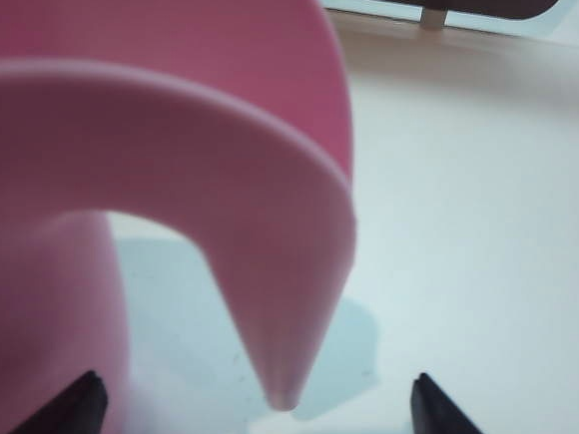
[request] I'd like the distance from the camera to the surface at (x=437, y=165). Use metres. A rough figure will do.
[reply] about 0.33 metres
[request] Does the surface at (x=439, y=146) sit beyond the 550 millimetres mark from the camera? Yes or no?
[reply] no
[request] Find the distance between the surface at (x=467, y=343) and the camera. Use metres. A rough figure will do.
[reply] about 0.24 metres
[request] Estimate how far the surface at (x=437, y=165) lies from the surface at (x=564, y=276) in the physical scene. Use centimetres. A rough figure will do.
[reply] about 11 centimetres
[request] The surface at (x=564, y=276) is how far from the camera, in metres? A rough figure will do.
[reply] about 0.27 metres
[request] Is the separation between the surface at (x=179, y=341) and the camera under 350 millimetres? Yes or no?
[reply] yes
